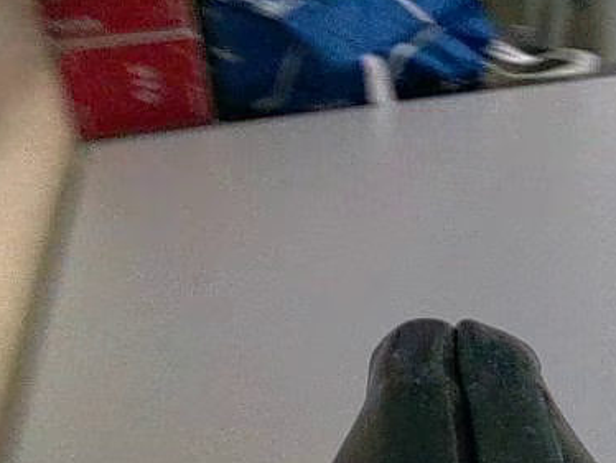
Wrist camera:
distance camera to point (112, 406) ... 12.9 inches
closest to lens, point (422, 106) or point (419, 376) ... point (419, 376)
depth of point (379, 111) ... 31.4 inches
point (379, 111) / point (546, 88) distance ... 8.8 inches
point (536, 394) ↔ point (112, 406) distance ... 11.4 inches
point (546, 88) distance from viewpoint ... 33.1 inches
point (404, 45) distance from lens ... 32.9 inches
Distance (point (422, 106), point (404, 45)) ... 3.4 inches
